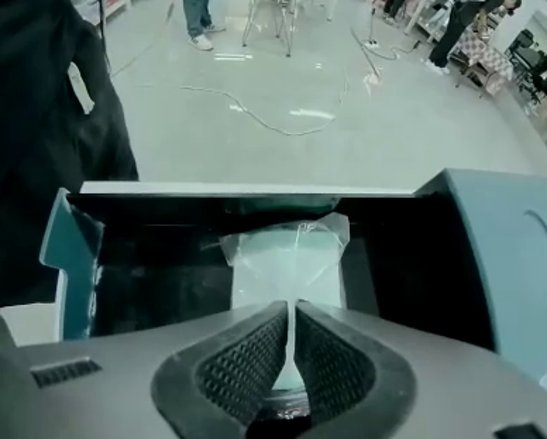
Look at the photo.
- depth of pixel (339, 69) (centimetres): 138.9
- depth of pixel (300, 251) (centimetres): 13.3
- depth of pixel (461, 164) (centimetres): 124.8
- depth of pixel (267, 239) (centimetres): 13.5
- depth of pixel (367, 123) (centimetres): 123.2
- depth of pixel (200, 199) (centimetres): 11.4
